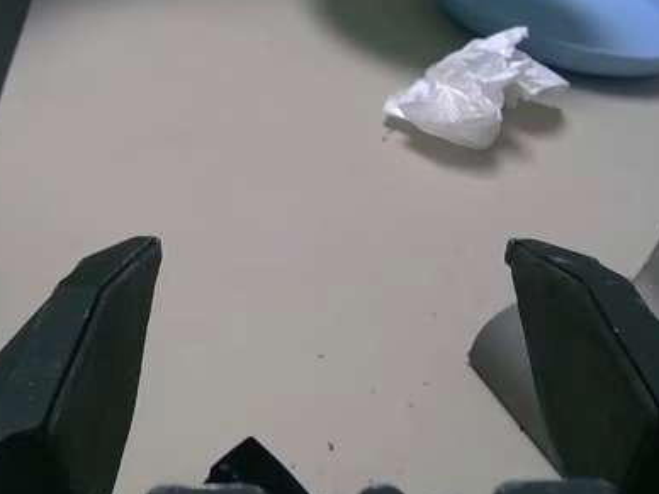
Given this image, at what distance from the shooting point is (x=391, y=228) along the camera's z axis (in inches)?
11.05

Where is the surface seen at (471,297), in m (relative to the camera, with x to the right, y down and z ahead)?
(0.053, 0.019, 0.261)

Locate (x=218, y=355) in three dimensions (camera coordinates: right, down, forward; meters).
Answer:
(-0.036, 0.035, 0.217)

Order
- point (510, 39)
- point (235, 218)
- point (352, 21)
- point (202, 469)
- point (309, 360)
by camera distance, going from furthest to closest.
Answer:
1. point (352, 21)
2. point (510, 39)
3. point (235, 218)
4. point (309, 360)
5. point (202, 469)

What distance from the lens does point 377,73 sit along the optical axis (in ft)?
1.223

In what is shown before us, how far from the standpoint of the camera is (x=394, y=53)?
1.298 feet

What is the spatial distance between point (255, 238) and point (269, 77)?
12.4 cm

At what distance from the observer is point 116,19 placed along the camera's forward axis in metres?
0.362

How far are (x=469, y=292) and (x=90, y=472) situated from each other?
7.71 inches

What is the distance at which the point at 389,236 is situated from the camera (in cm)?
27.7

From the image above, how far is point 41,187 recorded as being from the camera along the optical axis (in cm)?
25.4

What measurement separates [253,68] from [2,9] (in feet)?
5.938

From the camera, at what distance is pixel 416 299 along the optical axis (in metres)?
0.254

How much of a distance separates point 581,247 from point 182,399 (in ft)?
0.603

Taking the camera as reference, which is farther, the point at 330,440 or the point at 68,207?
the point at 68,207

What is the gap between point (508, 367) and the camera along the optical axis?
223 mm

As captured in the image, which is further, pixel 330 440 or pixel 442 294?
pixel 442 294

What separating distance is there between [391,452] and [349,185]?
125mm

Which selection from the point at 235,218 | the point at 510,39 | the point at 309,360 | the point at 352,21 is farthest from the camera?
the point at 352,21

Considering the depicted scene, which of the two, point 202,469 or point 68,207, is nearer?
point 202,469

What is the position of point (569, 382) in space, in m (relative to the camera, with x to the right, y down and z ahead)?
(0.035, 0.020, 0.104)

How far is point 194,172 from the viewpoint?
11.03 inches

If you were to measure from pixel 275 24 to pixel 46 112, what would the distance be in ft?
0.523
